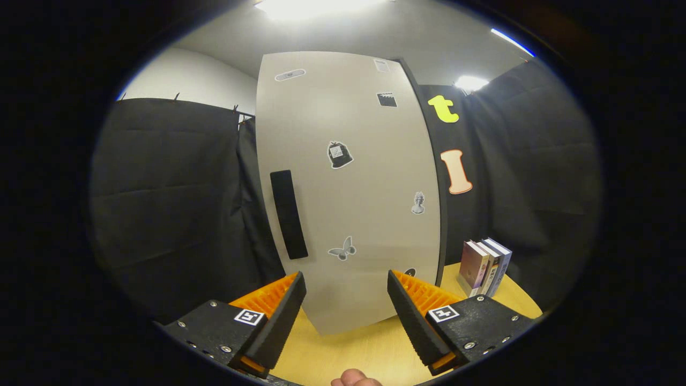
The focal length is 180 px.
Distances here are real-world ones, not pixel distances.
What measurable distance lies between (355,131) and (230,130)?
4.085 feet

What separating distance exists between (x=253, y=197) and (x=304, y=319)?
842 millimetres

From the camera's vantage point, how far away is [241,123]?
1.08m

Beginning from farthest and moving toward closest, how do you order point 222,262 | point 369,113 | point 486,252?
point 222,262
point 486,252
point 369,113

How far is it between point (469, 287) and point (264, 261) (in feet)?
3.66

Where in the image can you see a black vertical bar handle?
[288, 214]

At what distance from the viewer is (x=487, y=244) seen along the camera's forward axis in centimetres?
45.8

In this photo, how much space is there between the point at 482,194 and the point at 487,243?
0.54 meters

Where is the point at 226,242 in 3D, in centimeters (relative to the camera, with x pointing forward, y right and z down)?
(84.4, -72.8, 28.9)

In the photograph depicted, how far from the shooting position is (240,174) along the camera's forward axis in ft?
3.30

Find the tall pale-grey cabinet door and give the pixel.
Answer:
[348, 187]

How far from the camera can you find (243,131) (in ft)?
3.50

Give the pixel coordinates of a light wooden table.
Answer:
[370, 354]

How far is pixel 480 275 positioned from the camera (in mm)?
413

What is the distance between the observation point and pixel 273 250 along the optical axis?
989 millimetres

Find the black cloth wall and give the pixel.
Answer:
(161, 203)

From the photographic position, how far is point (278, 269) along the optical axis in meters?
0.98

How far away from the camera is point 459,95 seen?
84.1cm

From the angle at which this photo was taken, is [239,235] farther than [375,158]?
Yes

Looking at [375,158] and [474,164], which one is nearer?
[375,158]

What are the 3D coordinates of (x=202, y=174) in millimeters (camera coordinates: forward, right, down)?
(766, -857, -173)
